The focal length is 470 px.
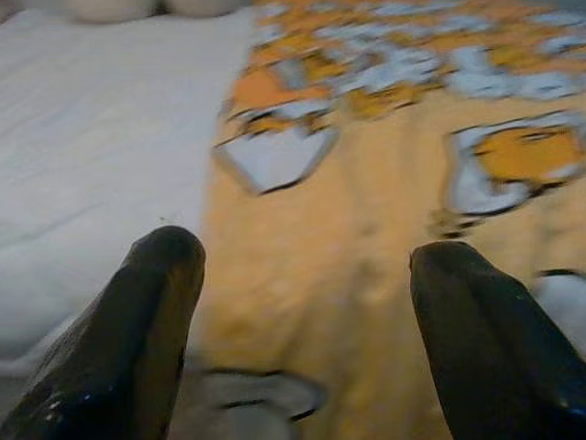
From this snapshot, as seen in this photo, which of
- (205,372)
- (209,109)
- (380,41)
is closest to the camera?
(205,372)

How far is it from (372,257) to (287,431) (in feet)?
0.56

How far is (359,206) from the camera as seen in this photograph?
43.2 cm

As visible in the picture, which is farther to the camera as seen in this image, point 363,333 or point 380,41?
point 380,41

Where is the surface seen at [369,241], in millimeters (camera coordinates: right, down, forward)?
(66, 19, 408)

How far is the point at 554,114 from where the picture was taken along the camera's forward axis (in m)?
0.57

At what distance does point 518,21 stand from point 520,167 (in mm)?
741

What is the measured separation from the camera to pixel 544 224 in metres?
0.42

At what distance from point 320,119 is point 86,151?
11.55 inches

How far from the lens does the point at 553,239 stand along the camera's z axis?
41.8 cm

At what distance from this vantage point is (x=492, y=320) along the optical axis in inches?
2.86

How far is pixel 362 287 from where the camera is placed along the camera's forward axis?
39.2 cm

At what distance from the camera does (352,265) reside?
39.7cm

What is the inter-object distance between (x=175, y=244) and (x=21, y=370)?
0.39 m

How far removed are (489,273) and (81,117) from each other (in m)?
0.69

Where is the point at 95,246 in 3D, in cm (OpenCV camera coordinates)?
(-18.3, 2.4, 42.4)

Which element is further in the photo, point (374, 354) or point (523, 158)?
point (523, 158)

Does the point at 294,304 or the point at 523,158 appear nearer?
the point at 294,304

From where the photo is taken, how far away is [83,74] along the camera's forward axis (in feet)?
2.73

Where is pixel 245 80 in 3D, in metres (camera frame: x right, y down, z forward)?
(-0.075, -0.218, 0.722)

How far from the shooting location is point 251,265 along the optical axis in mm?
404

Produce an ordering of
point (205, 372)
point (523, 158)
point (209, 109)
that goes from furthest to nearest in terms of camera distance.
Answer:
point (209, 109)
point (523, 158)
point (205, 372)

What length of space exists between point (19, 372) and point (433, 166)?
42.8cm
